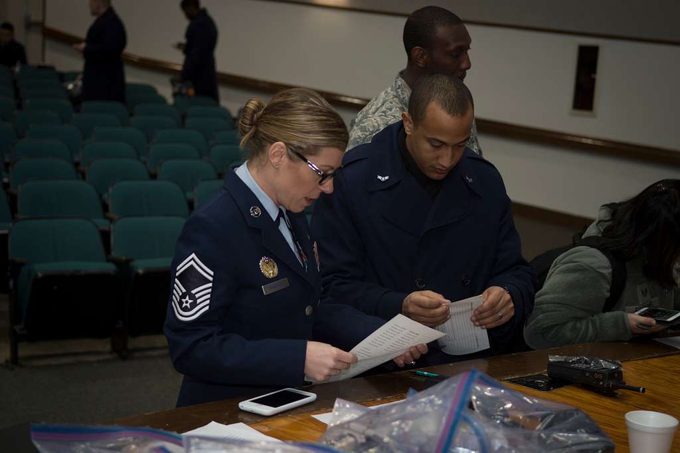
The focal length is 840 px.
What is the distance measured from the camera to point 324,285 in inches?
96.8

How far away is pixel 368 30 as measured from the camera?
1104 cm

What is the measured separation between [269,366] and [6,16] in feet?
52.6

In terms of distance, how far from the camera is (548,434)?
1.44 meters

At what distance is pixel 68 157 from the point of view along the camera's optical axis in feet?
21.9

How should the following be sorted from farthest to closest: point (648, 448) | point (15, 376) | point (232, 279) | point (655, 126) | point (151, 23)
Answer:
point (151, 23) → point (655, 126) → point (15, 376) → point (232, 279) → point (648, 448)

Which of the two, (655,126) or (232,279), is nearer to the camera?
(232,279)

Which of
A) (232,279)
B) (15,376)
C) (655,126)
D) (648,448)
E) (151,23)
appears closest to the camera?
(648,448)

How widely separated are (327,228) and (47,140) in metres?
4.87

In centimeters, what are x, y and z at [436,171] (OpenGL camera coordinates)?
(28, 16, -239)

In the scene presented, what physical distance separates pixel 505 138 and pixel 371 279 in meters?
7.37

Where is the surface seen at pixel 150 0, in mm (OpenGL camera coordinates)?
(-3347, 3986, -14797)

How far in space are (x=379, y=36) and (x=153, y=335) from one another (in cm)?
661

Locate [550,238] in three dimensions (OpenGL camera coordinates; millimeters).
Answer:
(2098, -119, -8367)

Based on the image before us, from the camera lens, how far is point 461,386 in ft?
4.22

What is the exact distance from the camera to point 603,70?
28.2 feet

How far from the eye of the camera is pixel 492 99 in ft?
31.4

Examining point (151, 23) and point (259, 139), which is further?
point (151, 23)

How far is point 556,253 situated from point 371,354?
1.06 meters

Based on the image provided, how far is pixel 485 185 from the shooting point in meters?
2.56

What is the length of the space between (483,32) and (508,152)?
1.41 m

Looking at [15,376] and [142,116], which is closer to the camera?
[15,376]

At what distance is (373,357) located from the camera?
2049 mm
